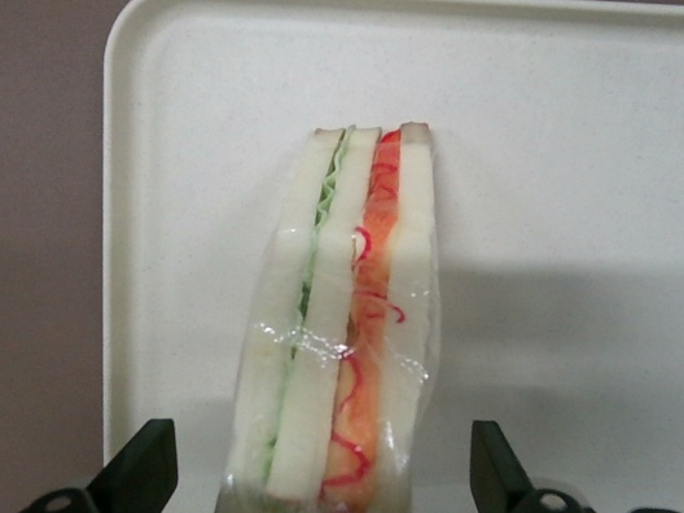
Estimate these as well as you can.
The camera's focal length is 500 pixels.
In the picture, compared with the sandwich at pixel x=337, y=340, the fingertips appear lower.
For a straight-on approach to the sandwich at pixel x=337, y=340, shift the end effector 0.5 centimetres to the right and 3.6 centimetres up.
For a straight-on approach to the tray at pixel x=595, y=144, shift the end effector 10.3 centimetres to the right and 9.4 centimetres up.
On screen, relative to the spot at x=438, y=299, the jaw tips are lower.
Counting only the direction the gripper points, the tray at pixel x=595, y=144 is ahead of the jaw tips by 4.8 centimetres.
